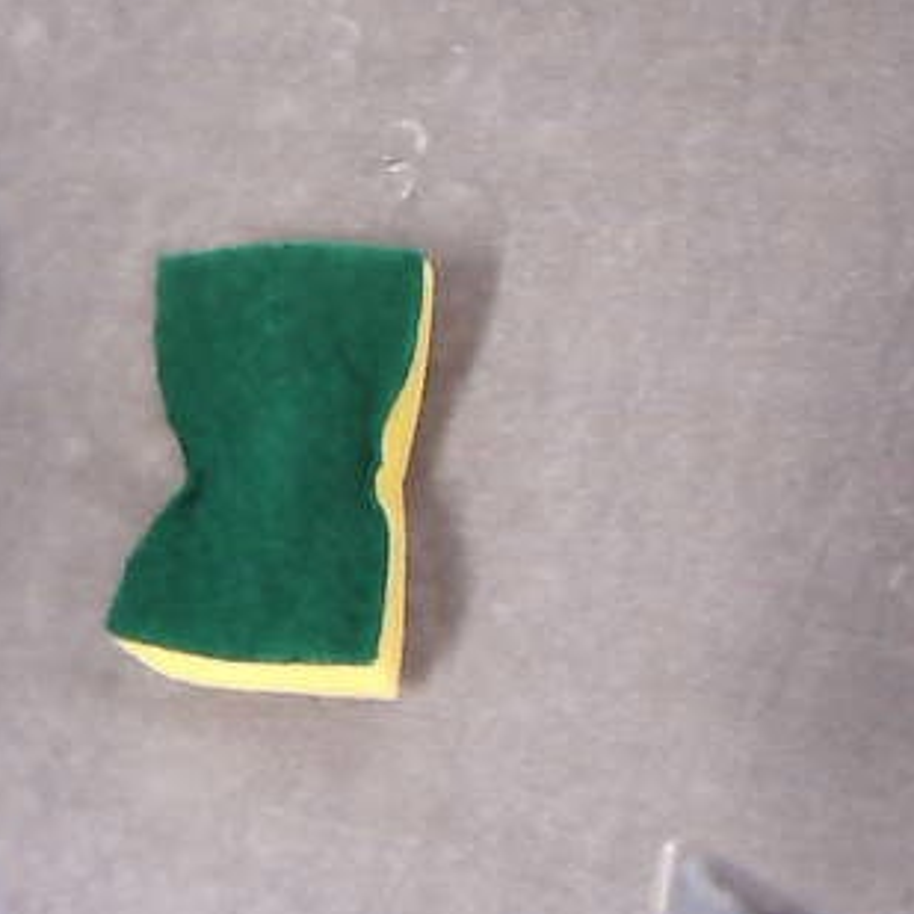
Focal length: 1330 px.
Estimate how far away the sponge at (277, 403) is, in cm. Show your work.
Real size ~ 10.4 cm
Edges: (251, 689), (292, 244)
Size in the image = sqrt((292 - 251)**2 + (689 - 244)**2) = 447 px
Distance from the camera = focal length * real size / size in the image = 1330 * 10.4 / 447 = 30.9 cm
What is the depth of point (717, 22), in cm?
32.8
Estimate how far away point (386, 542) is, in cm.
29.7
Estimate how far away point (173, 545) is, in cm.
30.7
